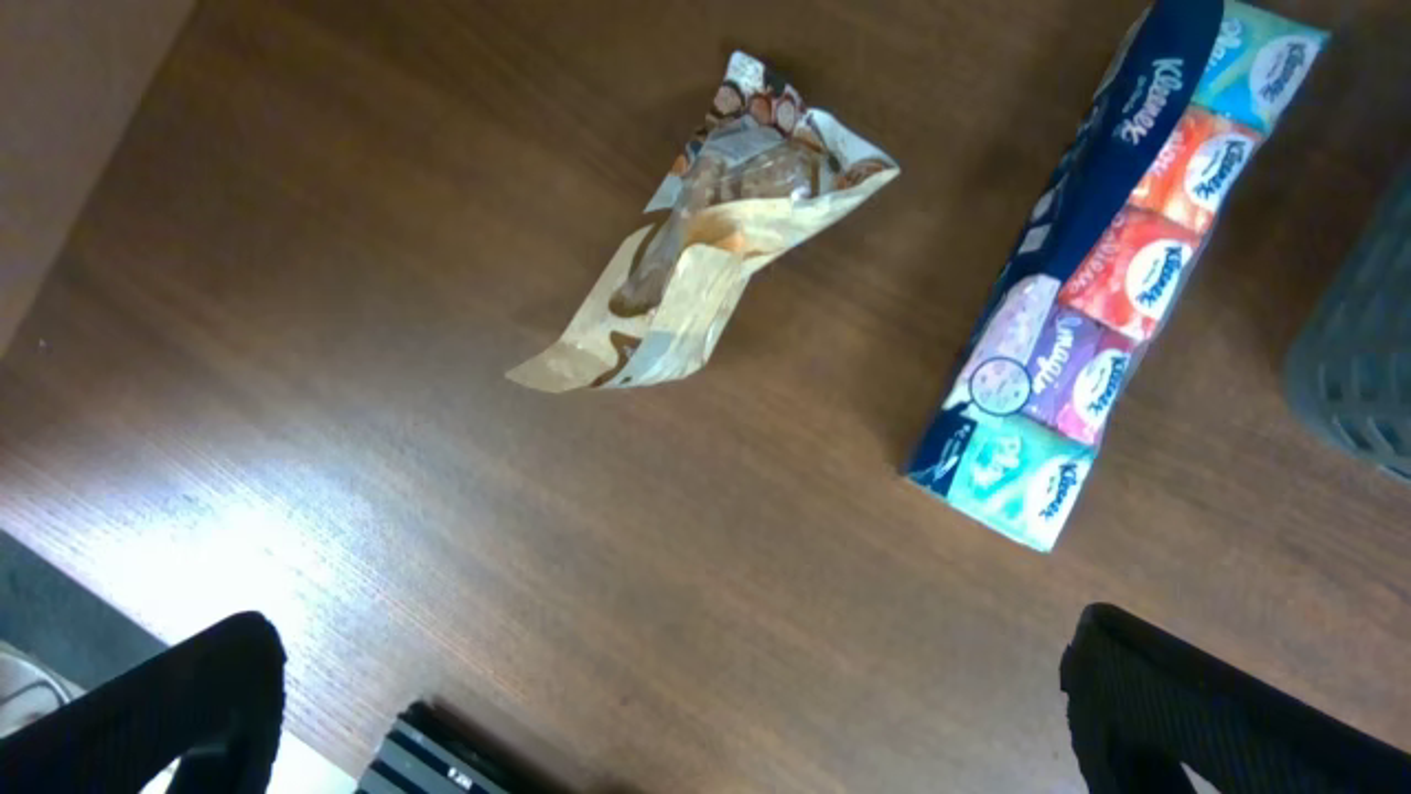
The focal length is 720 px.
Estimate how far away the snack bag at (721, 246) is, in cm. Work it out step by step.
Actual size ~ 16.6 cm
Endpoints: (624, 385), (819, 108)
Size in pixels = sqrt((819 - 624)**2 + (385 - 108)**2) = 339 px
Distance = focal length * actual size / size in pixels = 720 * 16.6 / 339 = 35.3 cm
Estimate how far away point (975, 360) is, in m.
0.336
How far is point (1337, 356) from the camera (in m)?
0.316
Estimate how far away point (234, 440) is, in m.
0.438
